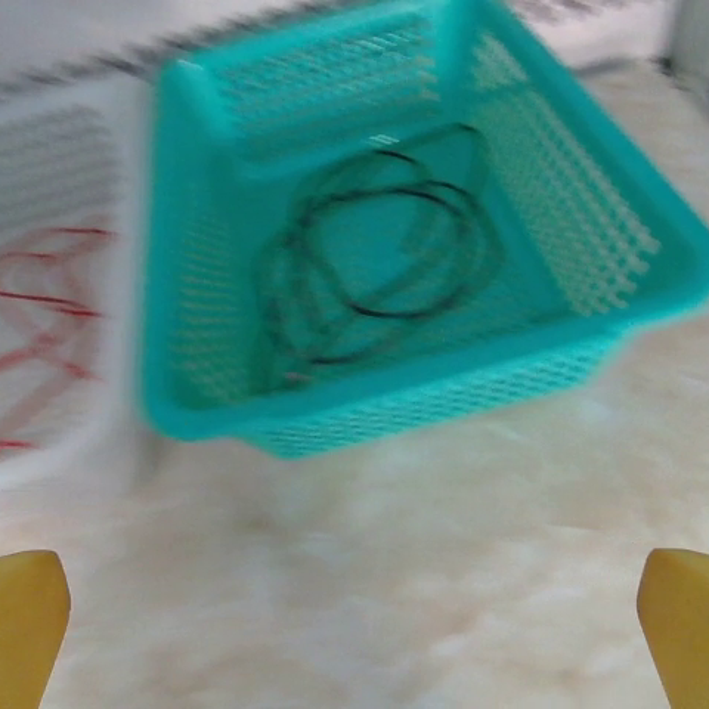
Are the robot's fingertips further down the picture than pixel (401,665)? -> no
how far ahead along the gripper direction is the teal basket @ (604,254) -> 23.7 cm
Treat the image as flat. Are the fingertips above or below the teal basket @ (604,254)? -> below
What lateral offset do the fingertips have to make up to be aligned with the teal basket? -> right 13.8 cm
